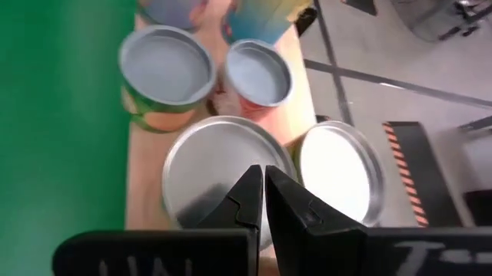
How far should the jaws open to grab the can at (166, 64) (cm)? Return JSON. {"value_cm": 5.8}
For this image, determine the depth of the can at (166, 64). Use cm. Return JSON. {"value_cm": 16.2}
